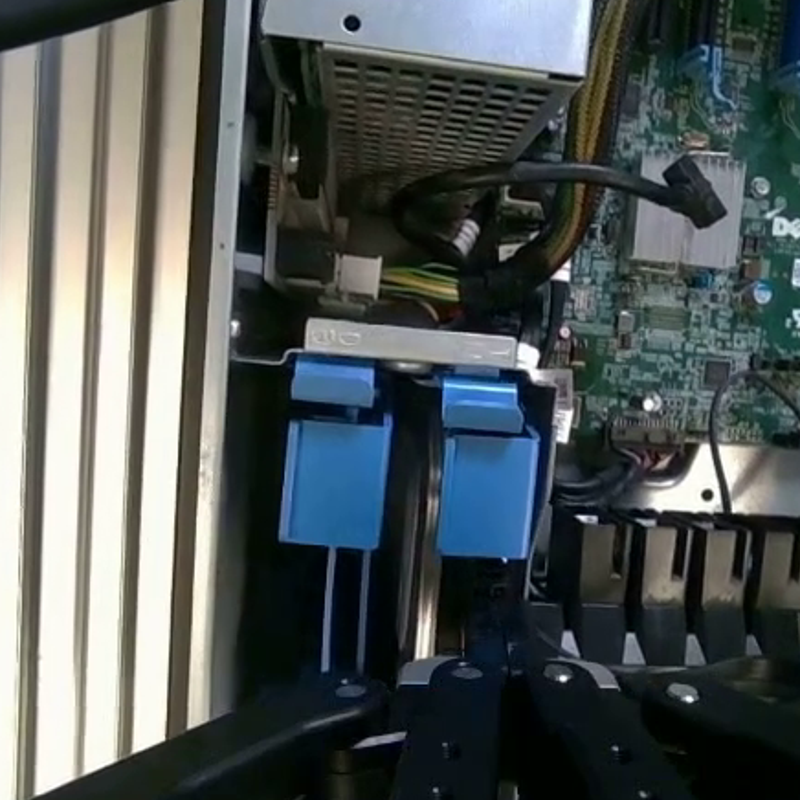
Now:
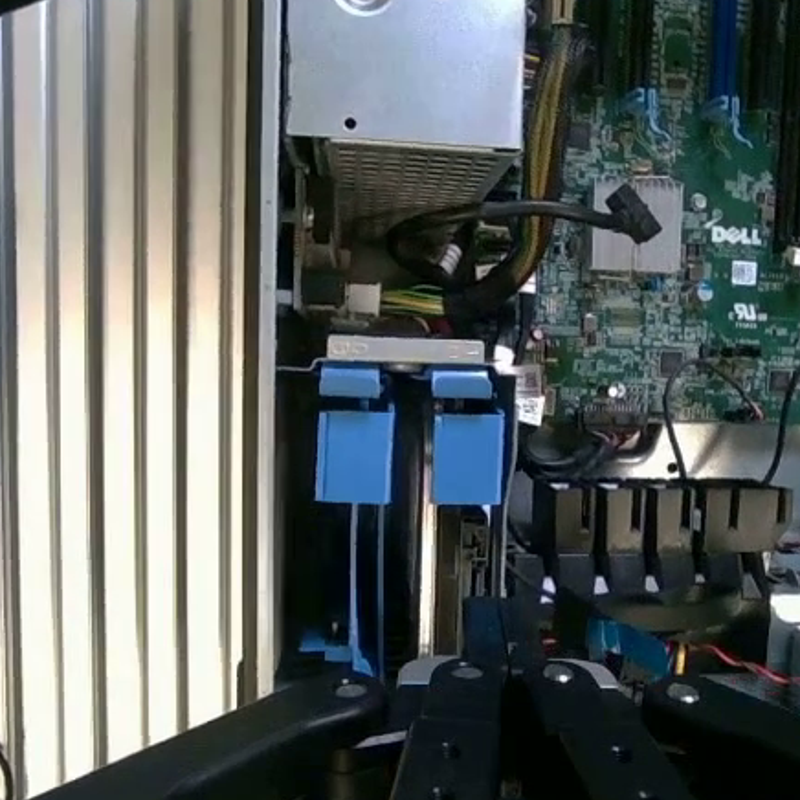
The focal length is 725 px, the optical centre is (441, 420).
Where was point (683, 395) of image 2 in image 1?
[728, 412]
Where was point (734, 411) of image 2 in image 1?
[786, 435]
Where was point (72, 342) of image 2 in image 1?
[11, 310]
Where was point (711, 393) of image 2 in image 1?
[759, 411]
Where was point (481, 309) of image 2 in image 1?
[504, 297]
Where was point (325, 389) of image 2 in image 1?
[301, 392]
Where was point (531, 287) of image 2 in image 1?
[565, 274]
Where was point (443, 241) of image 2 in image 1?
[458, 215]
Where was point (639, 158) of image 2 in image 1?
[694, 131]
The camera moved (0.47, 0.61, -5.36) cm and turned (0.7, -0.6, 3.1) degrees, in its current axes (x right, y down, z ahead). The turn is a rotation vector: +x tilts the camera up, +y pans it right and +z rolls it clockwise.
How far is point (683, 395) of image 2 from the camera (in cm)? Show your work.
Same point in image 1: (728, 412)
Lens distortion: small
Corrected for the turn = (728, 412) rotated by (-0.7, 0.6, -3.1) degrees = (736, 405)
Shift in x = 736 − 683 = 53 px
Pixels from centre = 736 − 441 = 295 px
Depth = (focal length × move right − pixels from centre × move ahead) ÷ shift = (725 × 0.47 − 295 × (-5.36)) ÷ 53 = (340.75 − (-1581.2)) ÷ 53 = 1921.95 ÷ 53 = 36.3 cm
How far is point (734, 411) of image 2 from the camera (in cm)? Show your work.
Same point in image 1: (786, 435)
Lens distortion: small
Corrected for the turn = (786, 435) rotated by (-0.7, 0.6, -3.1) degrees = (796, 425)
Shift in x = 796 − 734 = 62 px
Pixels from centre = 796 − 441 = 355 px
Depth = (focal length × move right − pixels from centre × move ahead) ÷ shift = (725 × 0.47 − 355 × (-5.36)) ÷ 62 = (340.75 − (-1902.8)) ÷ 62 = 2243.55 ÷ 62 = 36.2 cm
